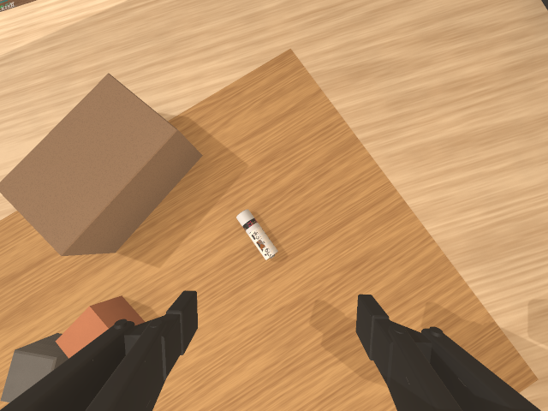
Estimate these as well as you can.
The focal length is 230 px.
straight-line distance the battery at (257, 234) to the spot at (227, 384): 137 mm.
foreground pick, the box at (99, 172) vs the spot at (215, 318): The box at (99, 172).
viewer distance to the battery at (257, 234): 209 mm.
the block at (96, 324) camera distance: 182 mm.
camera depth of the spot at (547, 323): 199 mm.
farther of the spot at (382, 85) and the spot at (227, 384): The spot at (382, 85).
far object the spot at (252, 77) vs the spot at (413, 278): The spot at (252, 77).
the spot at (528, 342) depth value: 197 mm.
